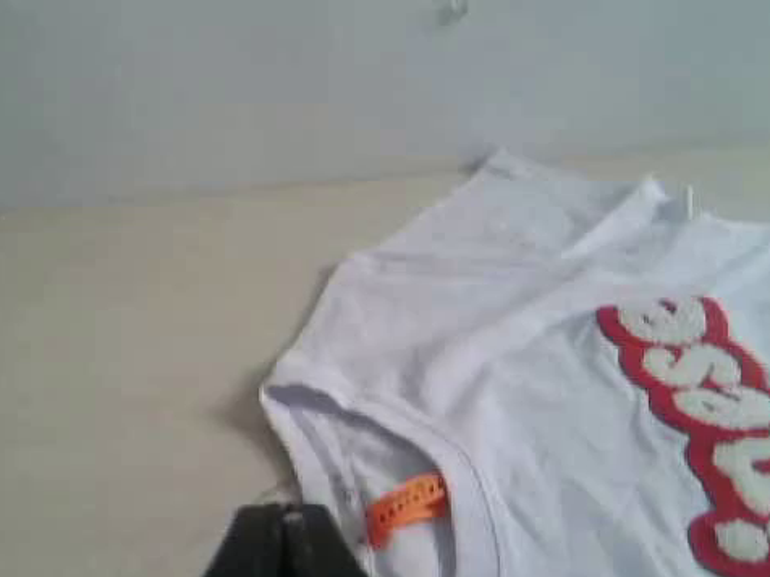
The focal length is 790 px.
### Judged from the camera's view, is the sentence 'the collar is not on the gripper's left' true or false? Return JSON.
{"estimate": "true"}

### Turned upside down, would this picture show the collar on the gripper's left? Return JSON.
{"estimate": "yes"}

